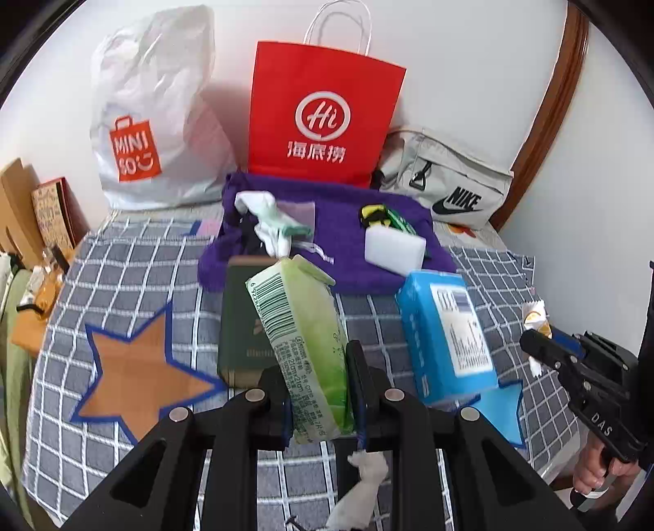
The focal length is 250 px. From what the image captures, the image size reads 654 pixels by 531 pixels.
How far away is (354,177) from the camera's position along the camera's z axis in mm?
420

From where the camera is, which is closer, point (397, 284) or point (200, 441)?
point (200, 441)

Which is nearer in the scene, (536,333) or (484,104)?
(536,333)

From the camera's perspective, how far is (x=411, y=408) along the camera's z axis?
0.071 metres

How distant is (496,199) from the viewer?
46.0 cm

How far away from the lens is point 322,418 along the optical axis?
0.088 m

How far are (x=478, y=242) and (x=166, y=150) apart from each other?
0.614 m

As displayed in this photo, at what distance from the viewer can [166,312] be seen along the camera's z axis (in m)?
0.249

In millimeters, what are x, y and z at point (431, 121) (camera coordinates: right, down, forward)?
(244, -366, 442)

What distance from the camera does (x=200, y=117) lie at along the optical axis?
256 mm

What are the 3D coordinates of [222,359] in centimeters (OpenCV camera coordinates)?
(-7.9, 5.9, 18.0)

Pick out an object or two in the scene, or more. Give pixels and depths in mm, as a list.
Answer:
- green tissue pack (302, 322): 91 mm
- dark green box (245, 319): 203 mm
- red paper bag (322, 114): 321 mm
- grey Nike bag (449, 179): 416 mm
- checked bedspread (122, 266): 267 mm
- white plastic bag (151, 119): 205 mm

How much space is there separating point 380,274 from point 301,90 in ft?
0.952

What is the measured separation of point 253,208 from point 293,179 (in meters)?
0.117

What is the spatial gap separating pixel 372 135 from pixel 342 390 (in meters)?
0.397

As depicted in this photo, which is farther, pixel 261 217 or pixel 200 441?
pixel 261 217

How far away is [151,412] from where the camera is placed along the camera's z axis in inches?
7.03

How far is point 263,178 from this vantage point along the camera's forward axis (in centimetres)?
38.9
